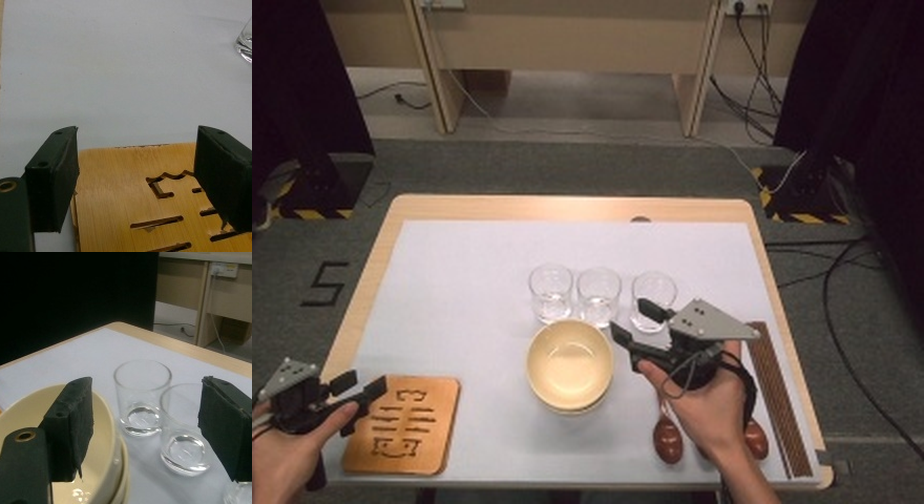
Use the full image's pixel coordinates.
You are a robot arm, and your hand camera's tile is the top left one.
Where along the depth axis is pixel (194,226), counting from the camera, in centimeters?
About 14.3 cm.
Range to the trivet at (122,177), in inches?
Close to 5.8 in.
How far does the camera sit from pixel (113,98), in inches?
The depth is 8.1 in.
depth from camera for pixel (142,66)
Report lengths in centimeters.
Roughly 24.3 cm from the viewpoint.
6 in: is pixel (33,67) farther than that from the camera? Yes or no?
yes
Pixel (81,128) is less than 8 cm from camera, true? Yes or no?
no
